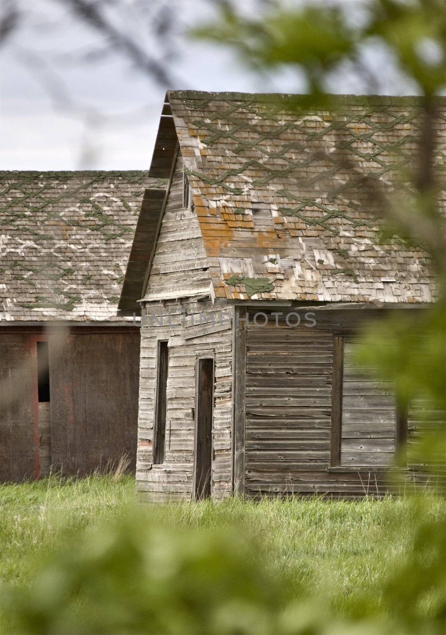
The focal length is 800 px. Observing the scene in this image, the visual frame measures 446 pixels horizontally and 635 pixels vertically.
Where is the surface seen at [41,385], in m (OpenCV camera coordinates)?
(-3.77, 1.41, 16.58)

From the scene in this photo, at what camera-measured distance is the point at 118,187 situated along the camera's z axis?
1758 cm

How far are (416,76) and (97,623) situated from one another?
1020mm

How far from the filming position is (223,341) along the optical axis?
11.0m

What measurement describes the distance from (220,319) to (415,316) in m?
9.66

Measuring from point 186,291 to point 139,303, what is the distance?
208 cm

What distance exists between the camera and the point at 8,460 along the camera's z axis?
48.9 feet

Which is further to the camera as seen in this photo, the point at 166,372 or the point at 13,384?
the point at 166,372

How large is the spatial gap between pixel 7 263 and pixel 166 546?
15.3 meters

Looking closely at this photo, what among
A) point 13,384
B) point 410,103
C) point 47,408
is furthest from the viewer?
point 47,408

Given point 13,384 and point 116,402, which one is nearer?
point 13,384

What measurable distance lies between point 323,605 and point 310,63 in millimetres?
921

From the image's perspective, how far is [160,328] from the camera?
12922 mm

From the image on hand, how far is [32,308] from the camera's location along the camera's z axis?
14.9 meters

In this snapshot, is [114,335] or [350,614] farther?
[114,335]

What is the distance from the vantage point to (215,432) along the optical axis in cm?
1104

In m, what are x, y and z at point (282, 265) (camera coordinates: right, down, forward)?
(0.79, -0.70, 10.75)

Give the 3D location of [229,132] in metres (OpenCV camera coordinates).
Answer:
(0.09, -2.75, 11.88)

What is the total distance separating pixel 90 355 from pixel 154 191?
12.7 ft

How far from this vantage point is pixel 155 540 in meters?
1.12

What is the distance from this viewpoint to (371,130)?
40.1ft

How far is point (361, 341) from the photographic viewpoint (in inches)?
62.1

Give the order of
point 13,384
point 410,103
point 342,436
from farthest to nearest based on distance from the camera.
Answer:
1. point 342,436
2. point 13,384
3. point 410,103
